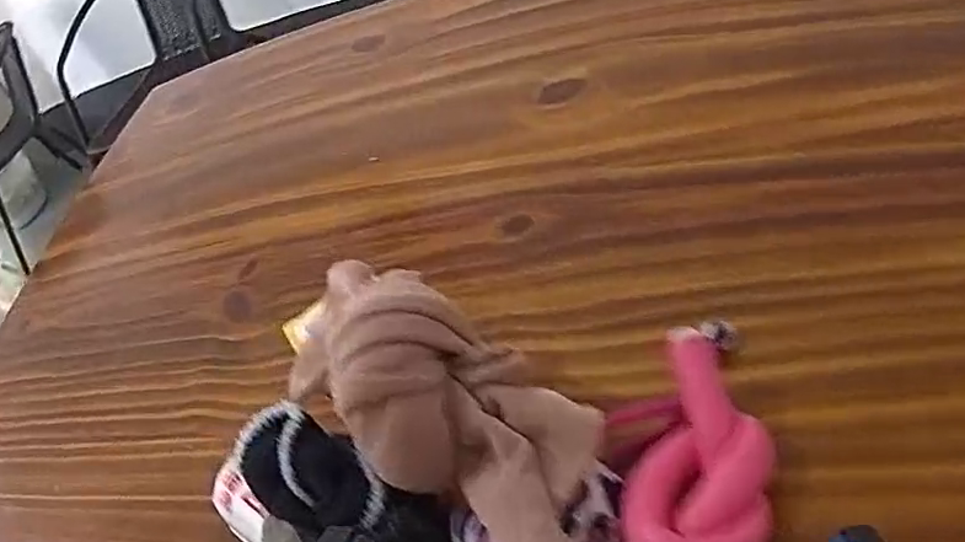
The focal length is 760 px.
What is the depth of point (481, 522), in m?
0.231
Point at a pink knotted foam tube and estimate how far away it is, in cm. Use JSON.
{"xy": [697, 520], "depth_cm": 22.5}
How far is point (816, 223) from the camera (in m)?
0.316
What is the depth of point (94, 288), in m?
0.471
